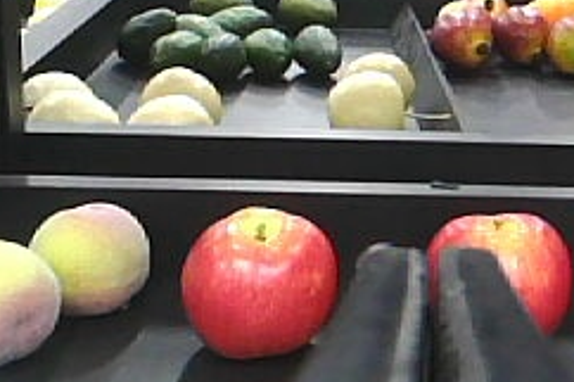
[request] Can you tell how far the bright apple @ (262, 266) is from the camera? Tell me briefly.
[reply] Approximately 71.5 cm.
[request] check: width of the bright apple @ (262, 266) < 20 cm? Answer yes or no.
[reply] Yes.
